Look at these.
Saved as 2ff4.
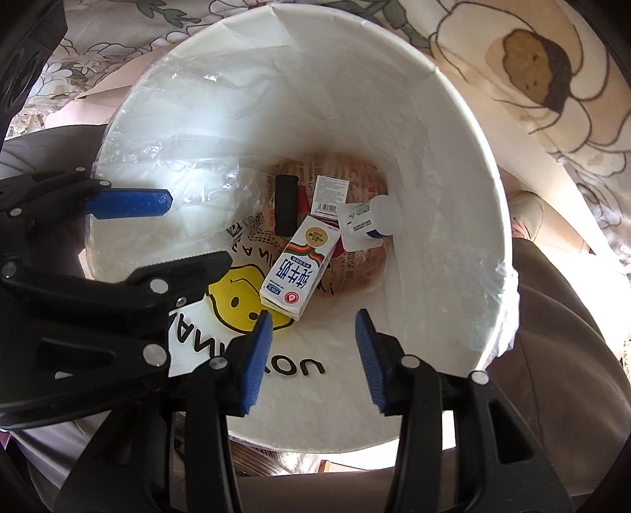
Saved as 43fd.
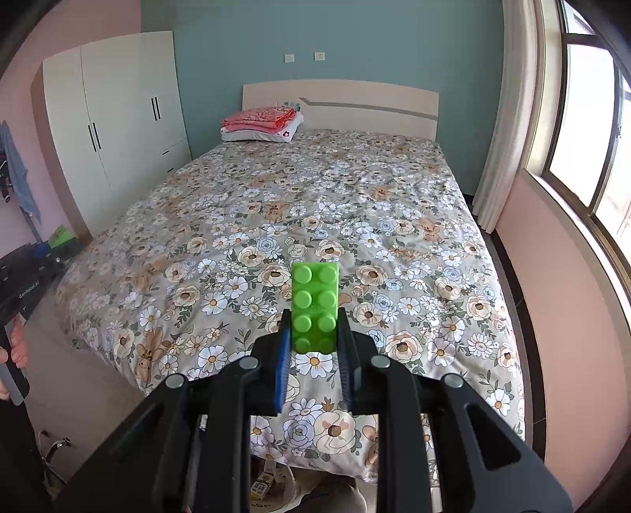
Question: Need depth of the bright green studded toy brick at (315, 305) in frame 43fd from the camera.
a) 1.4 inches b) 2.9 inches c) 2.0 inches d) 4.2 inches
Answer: d

